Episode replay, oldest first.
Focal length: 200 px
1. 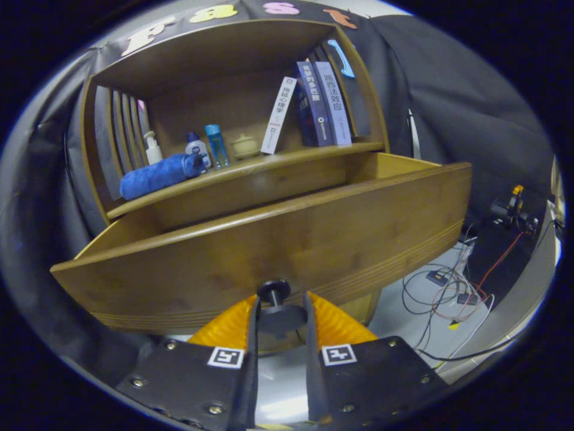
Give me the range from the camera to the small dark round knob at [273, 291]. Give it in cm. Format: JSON {"value_cm": 13.8}
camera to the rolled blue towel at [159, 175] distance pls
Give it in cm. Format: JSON {"value_cm": 29.5}
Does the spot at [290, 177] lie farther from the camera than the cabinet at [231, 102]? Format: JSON {"value": false}
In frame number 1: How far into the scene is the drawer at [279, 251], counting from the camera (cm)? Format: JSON {"value_cm": 13.4}
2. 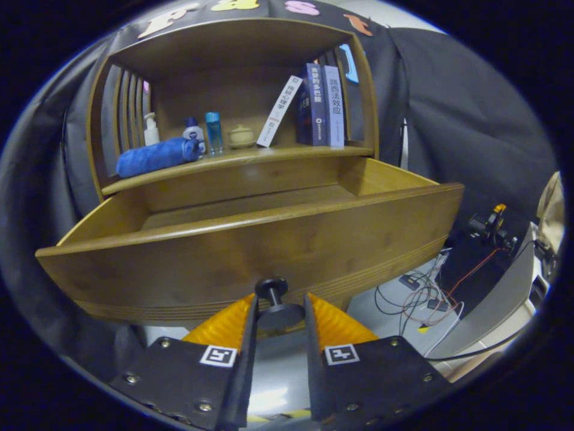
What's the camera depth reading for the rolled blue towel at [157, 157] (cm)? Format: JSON {"value_cm": 28.9}
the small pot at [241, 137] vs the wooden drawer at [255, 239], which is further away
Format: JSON {"value": "small pot"}
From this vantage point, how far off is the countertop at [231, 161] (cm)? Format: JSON {"value_cm": 29.1}
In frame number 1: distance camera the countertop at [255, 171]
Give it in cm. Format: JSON {"value_cm": 29.0}
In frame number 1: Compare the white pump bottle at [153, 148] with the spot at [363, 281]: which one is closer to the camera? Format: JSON {"value": "spot at [363, 281]"}
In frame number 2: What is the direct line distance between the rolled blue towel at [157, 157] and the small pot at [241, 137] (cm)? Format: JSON {"value_cm": 25.5}
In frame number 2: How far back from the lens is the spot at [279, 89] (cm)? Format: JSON {"value_cm": 53.6}
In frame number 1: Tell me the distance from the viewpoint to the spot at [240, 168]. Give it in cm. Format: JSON {"value_cm": 28.9}
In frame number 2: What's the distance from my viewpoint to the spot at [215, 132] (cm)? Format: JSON {"value_cm": 47.6}
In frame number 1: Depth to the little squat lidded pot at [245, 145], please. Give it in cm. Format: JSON {"value_cm": 47.9}
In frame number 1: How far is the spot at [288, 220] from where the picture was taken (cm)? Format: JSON {"value_cm": 12.6}
